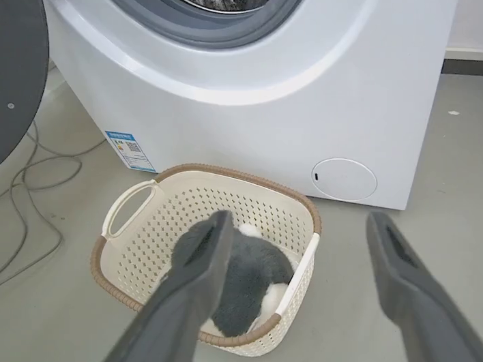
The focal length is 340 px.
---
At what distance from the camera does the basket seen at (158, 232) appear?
Around 590 mm
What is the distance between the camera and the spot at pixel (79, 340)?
Around 577 mm
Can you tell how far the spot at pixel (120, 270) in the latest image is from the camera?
Around 515 mm
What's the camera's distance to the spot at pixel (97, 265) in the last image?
Around 477 mm
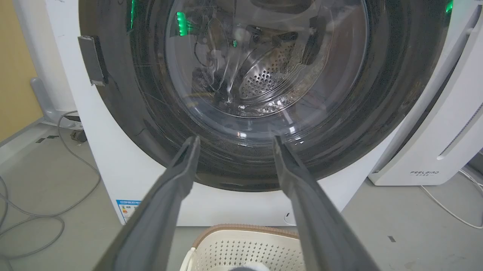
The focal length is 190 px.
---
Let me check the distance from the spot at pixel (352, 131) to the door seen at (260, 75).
Around 194 mm
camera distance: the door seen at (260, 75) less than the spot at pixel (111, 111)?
No
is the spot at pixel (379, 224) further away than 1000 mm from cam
No
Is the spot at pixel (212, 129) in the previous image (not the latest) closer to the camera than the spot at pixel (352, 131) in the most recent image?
No
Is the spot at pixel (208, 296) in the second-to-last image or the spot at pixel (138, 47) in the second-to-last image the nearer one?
The spot at pixel (208, 296) in the second-to-last image
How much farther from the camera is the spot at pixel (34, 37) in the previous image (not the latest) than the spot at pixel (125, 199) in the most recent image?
71 mm
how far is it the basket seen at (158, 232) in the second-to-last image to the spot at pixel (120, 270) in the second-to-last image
Around 95 mm
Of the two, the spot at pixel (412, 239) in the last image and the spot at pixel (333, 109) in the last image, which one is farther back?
The spot at pixel (412, 239) in the last image
